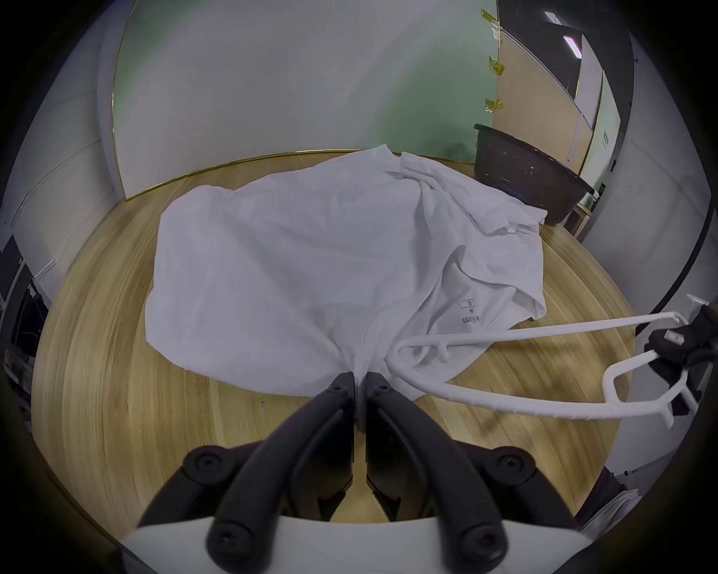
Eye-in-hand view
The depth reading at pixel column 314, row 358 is 14.1 centimeters.
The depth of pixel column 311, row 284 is 18.2 centimeters.
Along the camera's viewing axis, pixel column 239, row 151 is 36.7 centimeters out.
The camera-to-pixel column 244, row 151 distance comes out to 37.1 centimeters.
